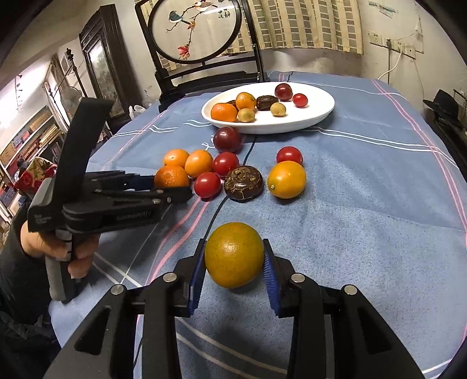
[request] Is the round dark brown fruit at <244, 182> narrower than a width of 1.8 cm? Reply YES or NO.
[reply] NO
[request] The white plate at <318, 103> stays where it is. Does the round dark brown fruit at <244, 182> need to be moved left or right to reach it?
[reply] right
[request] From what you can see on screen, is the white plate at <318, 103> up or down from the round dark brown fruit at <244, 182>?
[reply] up
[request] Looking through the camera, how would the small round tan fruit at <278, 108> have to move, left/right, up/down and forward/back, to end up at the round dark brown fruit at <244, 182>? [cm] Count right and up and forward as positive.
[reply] -6.5, -13.9, -9.6
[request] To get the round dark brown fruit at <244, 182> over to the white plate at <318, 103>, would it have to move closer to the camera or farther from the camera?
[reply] farther
